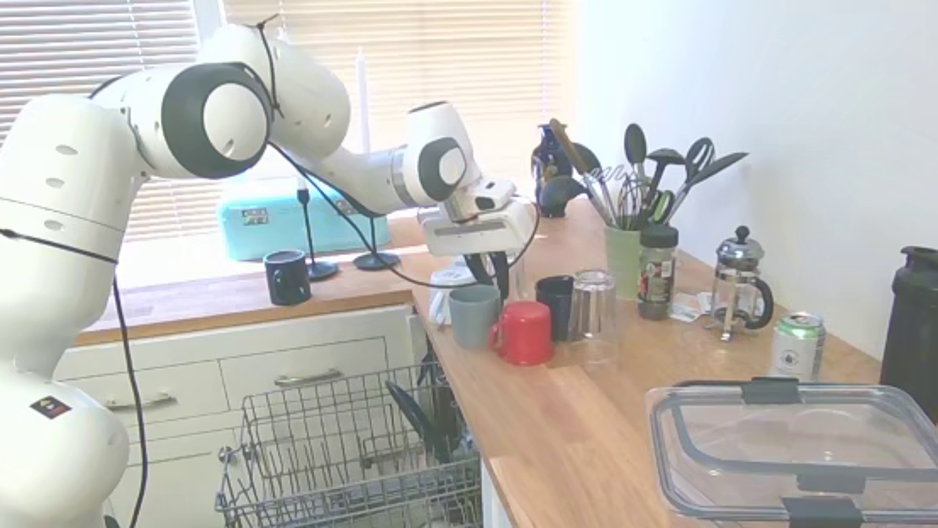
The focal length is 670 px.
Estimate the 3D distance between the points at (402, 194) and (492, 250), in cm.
21.1
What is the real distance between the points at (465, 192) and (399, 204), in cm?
11.7
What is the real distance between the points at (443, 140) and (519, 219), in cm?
17.5
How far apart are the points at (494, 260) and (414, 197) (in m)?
0.215
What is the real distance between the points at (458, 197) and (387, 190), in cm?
12.6
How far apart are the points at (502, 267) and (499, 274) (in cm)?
1.4
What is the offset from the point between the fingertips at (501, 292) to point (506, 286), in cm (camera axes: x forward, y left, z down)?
-1.7, -0.8, -1.1
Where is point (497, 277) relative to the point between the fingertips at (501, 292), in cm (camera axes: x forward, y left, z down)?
-3.4, 0.8, -2.5
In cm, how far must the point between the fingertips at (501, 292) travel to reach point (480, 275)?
4.9
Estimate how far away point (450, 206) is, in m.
1.053
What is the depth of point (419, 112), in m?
0.989
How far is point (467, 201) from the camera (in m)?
1.040
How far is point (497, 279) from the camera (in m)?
1.138
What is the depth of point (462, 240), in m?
1.117
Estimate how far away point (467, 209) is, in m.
1.048
